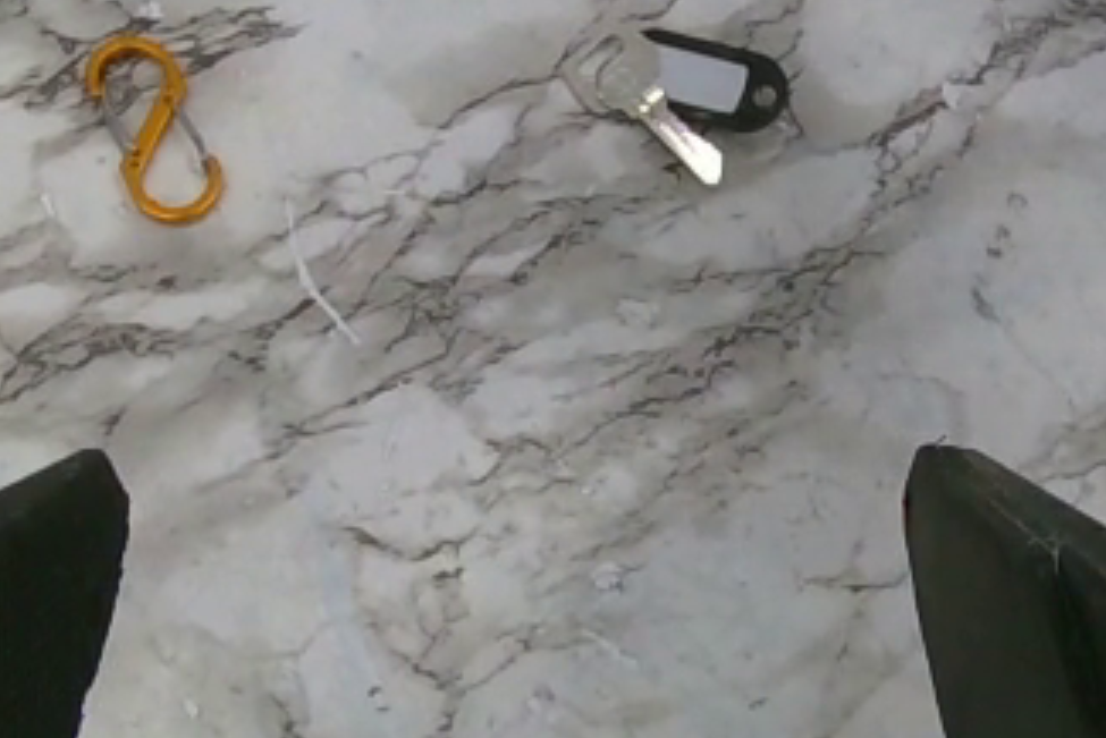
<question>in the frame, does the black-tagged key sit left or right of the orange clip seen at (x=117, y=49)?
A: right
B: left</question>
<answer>A</answer>
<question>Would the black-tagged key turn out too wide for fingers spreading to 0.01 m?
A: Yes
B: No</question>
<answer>A</answer>
